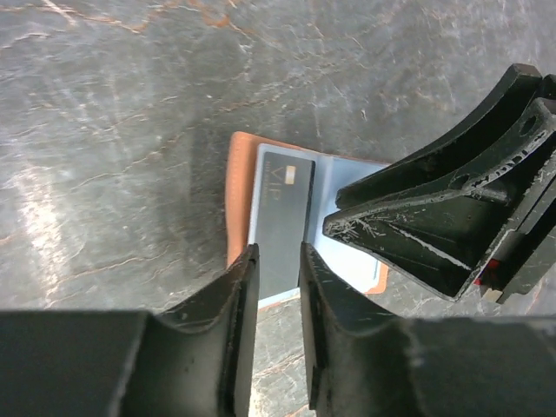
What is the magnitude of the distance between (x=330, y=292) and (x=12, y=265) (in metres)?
0.175

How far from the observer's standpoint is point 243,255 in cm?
12.9

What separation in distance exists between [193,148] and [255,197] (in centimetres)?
4.8

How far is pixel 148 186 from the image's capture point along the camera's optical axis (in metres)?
0.199

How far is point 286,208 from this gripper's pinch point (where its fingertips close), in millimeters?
81

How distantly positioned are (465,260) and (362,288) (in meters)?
0.116

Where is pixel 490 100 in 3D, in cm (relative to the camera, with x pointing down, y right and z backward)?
(-5.6, 10.6, -17.2)

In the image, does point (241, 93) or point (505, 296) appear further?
point (241, 93)

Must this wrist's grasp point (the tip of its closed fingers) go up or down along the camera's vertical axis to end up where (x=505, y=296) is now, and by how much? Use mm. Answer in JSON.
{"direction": "down", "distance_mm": 23}

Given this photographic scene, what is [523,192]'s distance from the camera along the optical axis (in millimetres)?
134

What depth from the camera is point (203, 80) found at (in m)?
0.204

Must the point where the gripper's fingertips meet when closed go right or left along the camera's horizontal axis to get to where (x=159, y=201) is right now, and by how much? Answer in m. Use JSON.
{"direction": "left", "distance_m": 0.071}

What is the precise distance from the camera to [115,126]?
18.8cm

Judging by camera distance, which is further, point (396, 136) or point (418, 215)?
point (396, 136)

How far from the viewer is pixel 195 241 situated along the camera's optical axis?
8.41 inches

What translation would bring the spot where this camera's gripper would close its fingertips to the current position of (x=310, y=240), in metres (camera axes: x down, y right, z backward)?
(0.002, 0.021, -0.094)

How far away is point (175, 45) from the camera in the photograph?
0.196 m

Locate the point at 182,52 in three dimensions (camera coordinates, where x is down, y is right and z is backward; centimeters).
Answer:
(-9.2, -5.9, -19.8)

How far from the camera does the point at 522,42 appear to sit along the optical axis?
0.322 metres

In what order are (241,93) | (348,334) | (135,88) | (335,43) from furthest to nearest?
(335,43), (241,93), (135,88), (348,334)

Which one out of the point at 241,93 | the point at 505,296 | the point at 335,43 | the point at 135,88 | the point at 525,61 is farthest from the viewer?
the point at 525,61

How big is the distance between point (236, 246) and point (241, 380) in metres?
0.135

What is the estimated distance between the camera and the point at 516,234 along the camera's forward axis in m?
0.154

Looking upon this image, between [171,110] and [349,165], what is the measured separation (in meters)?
0.127

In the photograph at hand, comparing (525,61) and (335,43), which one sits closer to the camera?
(335,43)

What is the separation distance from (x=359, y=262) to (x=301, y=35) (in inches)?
6.69

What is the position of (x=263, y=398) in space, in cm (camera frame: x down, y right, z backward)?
(13.8, -1.4, -24.7)
